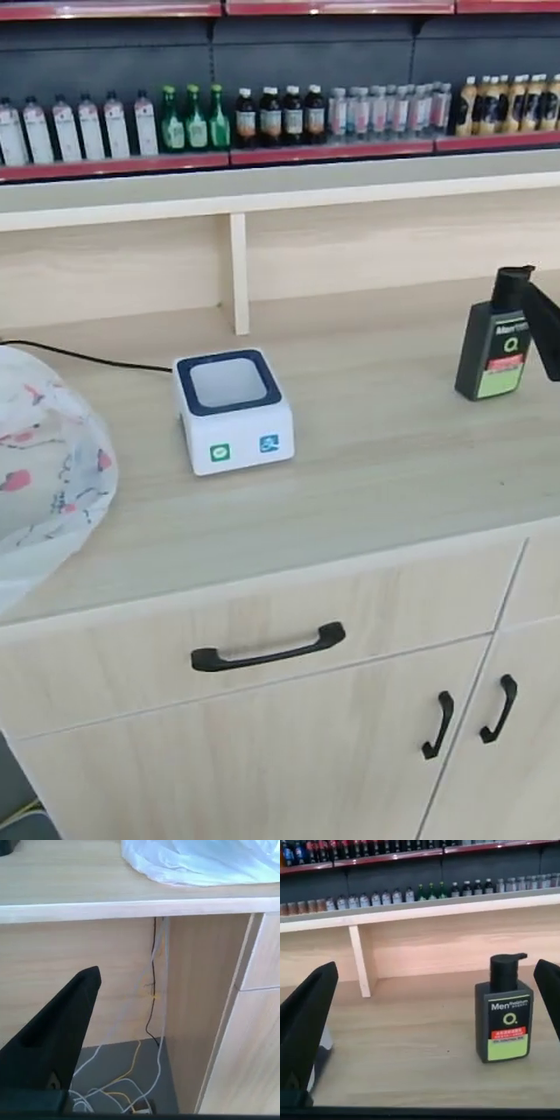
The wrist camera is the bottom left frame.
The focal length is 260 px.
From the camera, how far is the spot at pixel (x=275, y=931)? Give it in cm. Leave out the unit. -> 30.0
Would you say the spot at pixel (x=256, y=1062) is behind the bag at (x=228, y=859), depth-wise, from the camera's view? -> yes
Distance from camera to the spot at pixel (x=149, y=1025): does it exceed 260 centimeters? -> no
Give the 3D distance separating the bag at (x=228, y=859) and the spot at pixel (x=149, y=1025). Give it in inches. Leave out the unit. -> 38.5
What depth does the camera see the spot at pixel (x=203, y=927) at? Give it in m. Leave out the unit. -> 0.516
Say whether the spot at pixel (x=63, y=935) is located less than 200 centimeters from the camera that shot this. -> yes
